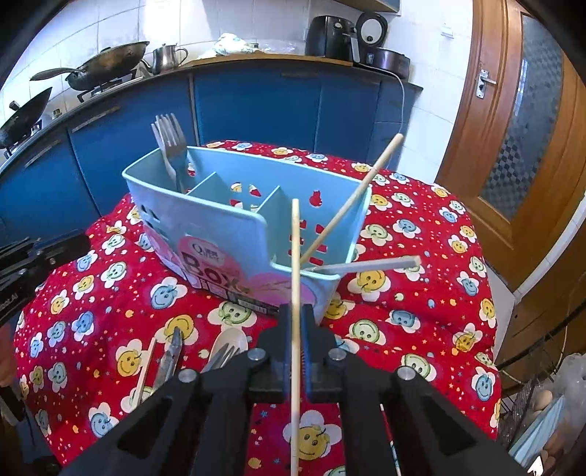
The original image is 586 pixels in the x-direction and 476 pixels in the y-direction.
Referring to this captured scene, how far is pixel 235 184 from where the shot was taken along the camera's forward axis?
0.592ft

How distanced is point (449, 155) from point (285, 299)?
1.352 metres

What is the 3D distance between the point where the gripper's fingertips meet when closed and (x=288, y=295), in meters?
0.027

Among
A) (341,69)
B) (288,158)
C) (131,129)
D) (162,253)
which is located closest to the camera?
(162,253)

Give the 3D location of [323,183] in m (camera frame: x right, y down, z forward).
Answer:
(0.021, -0.050, 0.152)

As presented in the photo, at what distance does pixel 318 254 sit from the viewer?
200 mm

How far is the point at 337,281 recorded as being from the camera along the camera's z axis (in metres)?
0.136

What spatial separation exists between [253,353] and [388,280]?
0.567 feet

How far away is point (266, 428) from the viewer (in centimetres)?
12.0

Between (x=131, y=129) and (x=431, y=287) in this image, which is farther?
(x=131, y=129)

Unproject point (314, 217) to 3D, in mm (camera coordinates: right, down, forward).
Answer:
(16, -29, 174)

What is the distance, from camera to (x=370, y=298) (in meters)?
0.207

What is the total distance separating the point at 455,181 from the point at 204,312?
1398 millimetres

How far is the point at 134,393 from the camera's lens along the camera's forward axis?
0.402 feet

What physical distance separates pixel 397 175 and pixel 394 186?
0.159 feet

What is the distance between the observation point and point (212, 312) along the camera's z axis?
18.2 cm

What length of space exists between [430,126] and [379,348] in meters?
1.406

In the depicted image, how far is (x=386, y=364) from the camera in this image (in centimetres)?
15.3

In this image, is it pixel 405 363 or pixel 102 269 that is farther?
pixel 102 269

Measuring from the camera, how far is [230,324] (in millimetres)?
175

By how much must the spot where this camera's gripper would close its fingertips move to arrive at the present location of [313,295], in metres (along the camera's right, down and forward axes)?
(0.012, -0.009, 0.019)

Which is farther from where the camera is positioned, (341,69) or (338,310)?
(341,69)

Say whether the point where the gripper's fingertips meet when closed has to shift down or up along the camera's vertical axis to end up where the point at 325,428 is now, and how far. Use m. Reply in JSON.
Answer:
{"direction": "down", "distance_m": 0.085}

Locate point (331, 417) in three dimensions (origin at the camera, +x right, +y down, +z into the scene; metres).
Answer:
(0.027, 0.115, 0.127)

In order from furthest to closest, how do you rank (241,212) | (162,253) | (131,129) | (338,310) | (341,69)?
(341,69)
(131,129)
(338,310)
(162,253)
(241,212)

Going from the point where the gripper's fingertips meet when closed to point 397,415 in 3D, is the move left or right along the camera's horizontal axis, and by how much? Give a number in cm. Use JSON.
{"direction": "right", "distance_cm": 3.1}

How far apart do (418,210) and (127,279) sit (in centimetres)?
39.9
